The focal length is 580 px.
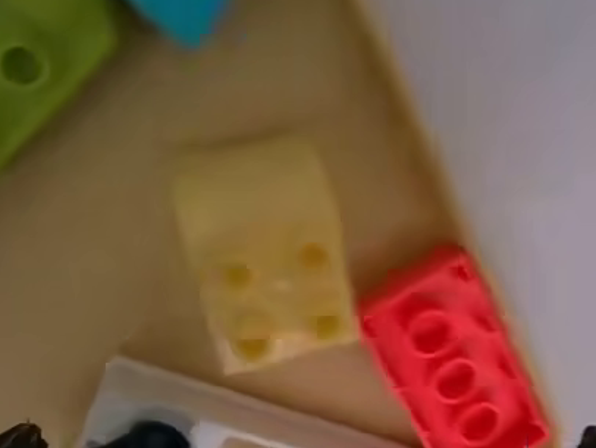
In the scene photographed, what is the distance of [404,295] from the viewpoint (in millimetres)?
145

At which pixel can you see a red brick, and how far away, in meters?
(455, 367), 0.156 meters

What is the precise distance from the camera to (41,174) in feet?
0.434

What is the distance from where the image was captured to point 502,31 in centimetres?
14.3

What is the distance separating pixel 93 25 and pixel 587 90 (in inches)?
4.79

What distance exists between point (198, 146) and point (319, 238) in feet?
0.117

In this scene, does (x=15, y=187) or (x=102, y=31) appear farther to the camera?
(x=15, y=187)

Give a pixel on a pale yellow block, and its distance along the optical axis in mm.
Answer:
(266, 254), 132 mm

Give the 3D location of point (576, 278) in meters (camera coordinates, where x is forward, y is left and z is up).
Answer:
(0.163, -0.080, -0.016)

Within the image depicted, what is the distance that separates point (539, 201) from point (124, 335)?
0.115 meters

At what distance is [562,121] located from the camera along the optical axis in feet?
0.495

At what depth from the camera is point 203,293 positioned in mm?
131

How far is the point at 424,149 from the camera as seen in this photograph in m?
0.142

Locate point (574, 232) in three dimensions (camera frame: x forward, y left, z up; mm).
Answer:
(159, -78, -3)

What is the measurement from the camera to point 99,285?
140 mm

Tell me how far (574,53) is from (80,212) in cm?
12.9

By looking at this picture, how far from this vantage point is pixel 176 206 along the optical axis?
0.134 m
